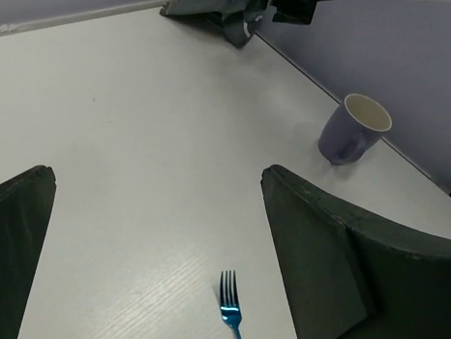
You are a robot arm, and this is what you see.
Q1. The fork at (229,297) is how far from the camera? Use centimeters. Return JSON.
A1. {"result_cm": 43.9}

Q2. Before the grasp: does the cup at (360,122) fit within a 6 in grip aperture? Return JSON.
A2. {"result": true}

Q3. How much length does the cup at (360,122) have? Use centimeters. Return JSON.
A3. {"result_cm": 12.1}

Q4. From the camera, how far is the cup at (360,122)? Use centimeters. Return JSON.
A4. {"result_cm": 56.8}

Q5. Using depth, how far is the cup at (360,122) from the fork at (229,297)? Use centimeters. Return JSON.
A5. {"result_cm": 32.6}

